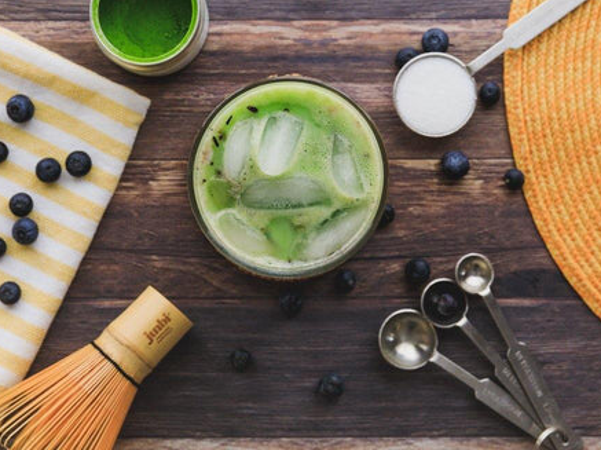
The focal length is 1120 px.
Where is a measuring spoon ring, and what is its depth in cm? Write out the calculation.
Pixel: (422, 350)
Edges: (383, 322), (542, 432)
Span in pixels = √((542 − 383)² + (432 − 322)²) = 193 px
Actual span ≈ 9.7 cm
Depth = focal length × actual span / span in pixels = 1120 × 9.7 / 193 = 56.3 cm
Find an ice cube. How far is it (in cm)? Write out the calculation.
Pixel: (285, 193)
Edges: (242, 196), (326, 191)
Span in pixels = √((326 − 242)² + (196 − 191)²) = 84 px
Actual span ≈ 3.8 cm
Depth = focal length × actual span / span in pixels = 1120 × 3.8 / 84 = 50.7 cm
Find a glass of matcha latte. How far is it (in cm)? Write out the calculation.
Pixel: (288, 178)
Edges: (256, 274), (318, 81)
Span in pixels = √((318 − 256)² + (274 − 81)²) = 203 px
Actual span ≈ 9.3 cm
Depth = focal length × actual span / span in pixels = 1120 × 9.3 / 203 = 51.3 cm
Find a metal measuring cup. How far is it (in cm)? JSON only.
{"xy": [454, 81], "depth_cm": 55.9}
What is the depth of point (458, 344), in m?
0.567
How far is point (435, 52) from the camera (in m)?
0.559
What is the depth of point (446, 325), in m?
0.563
